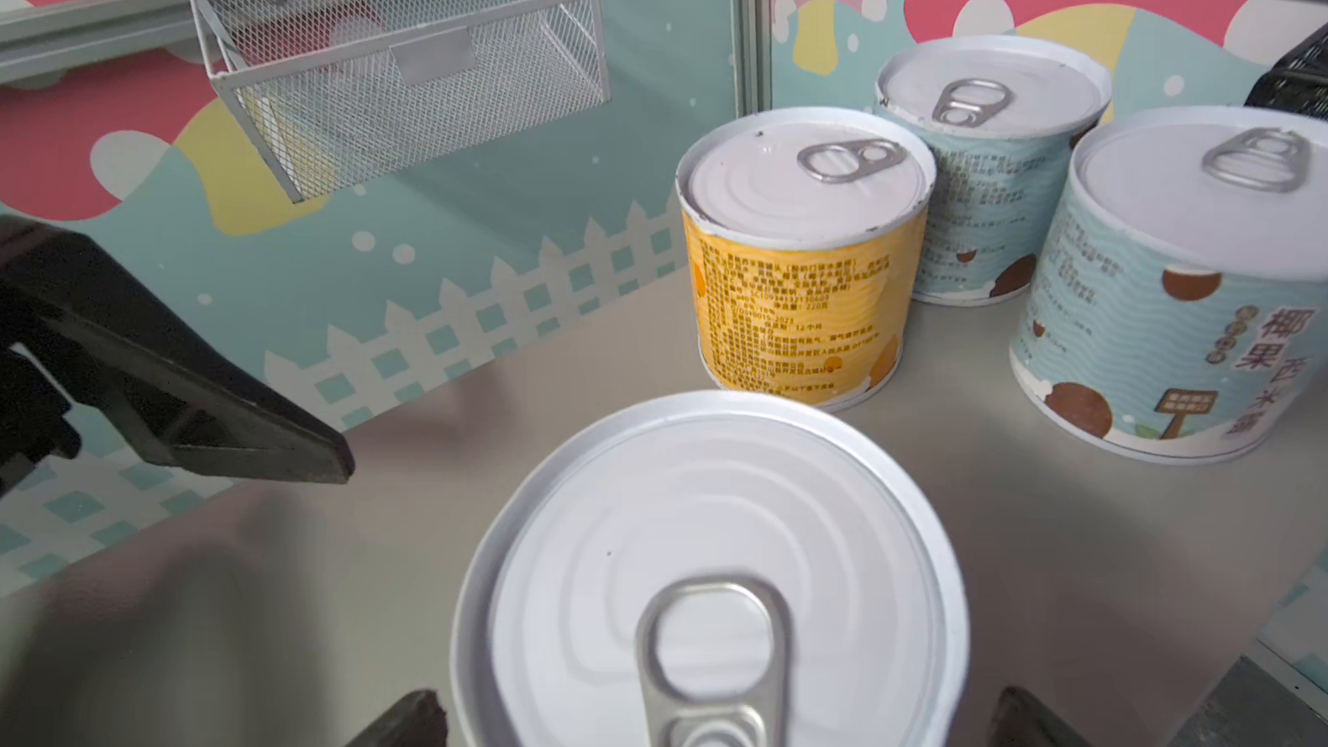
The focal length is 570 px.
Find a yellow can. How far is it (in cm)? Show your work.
Position in the image: (805, 186)
Endpoints: (684, 229), (915, 274)
Size in pixels = √((915 − 684)² + (274 − 229)²) = 235 px
Actual size ≈ 6.7 cm
Distance = focal length × actual size ÷ size in pixels = 570 × 6.7 ÷ 235 = 16.3 cm
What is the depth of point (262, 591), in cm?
16.2
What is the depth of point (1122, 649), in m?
0.132
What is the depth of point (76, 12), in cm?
37.4
